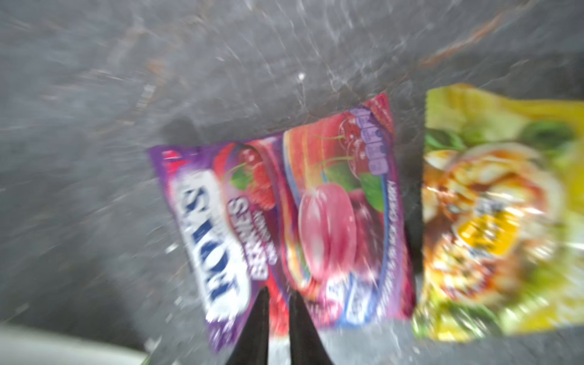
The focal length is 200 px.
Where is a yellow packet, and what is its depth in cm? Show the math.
Pixel: (503, 183)
Edges: (498, 95), (498, 334)
Apparent size = 334 − 95 = 239 px
Real size ≈ 11.3 cm
Depth = focal length × real size / apparent size = 200 × 11.3 / 239 = 9.5 cm
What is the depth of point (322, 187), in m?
0.11
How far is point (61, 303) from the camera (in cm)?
16.4
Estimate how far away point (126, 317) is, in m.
0.16
